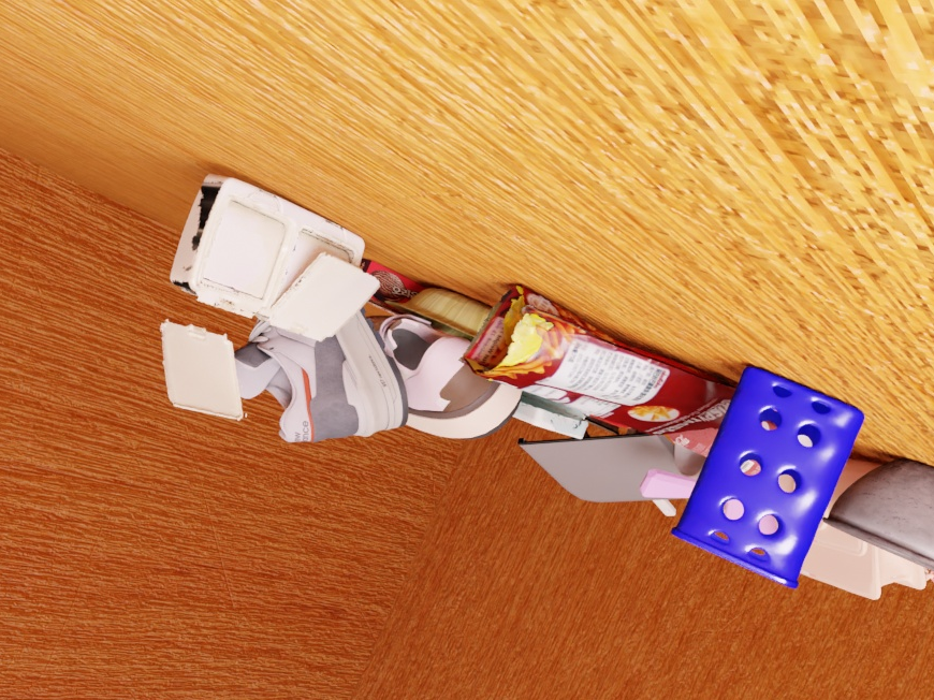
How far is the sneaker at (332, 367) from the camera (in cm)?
88.1
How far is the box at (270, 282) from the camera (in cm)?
77.9
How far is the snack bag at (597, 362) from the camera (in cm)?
74.4
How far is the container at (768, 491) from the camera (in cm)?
62.2
